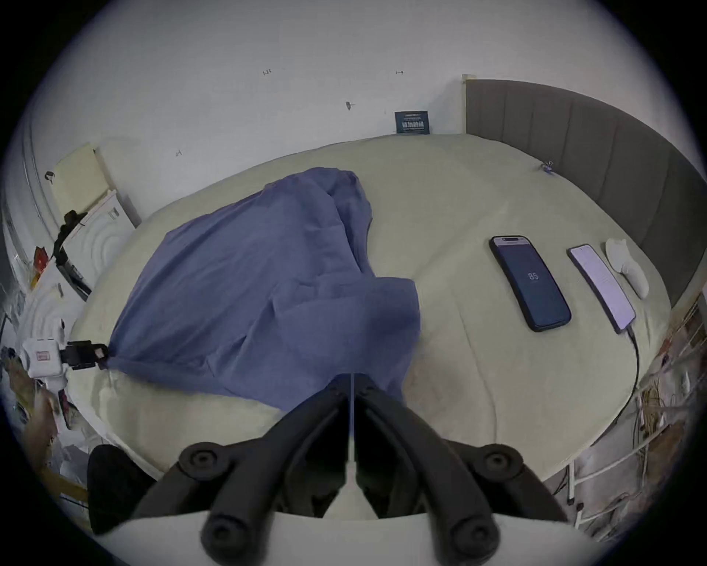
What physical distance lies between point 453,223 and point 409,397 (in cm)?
25.7

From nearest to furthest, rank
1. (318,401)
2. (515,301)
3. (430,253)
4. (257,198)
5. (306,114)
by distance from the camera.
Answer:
(318,401)
(515,301)
(430,253)
(257,198)
(306,114)

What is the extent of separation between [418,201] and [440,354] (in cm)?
27.6

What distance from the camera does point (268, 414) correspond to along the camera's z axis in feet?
0.518

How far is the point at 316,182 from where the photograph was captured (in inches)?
14.32

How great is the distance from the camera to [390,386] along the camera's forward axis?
15.7 centimetres

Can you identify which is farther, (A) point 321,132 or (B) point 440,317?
(A) point 321,132

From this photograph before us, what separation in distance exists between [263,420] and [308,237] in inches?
9.75

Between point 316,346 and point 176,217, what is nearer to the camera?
point 316,346

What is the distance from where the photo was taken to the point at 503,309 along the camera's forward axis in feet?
0.638

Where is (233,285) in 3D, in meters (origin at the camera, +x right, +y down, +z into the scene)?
(-0.176, 0.002, 0.276)

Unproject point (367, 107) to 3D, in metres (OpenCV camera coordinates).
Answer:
(0.068, -0.853, 0.777)

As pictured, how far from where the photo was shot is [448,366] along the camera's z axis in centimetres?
16.9

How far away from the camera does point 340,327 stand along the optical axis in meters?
0.175

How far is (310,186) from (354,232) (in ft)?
0.478

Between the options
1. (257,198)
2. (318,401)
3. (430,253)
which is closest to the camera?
(318,401)

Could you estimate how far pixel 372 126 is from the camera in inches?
33.41

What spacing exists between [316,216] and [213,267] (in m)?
0.197

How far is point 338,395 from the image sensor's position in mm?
84

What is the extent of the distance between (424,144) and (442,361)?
29.27 inches

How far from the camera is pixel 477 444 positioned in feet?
0.385

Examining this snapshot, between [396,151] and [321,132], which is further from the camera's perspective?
[321,132]

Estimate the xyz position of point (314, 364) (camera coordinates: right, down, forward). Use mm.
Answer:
(-34, 70, 171)
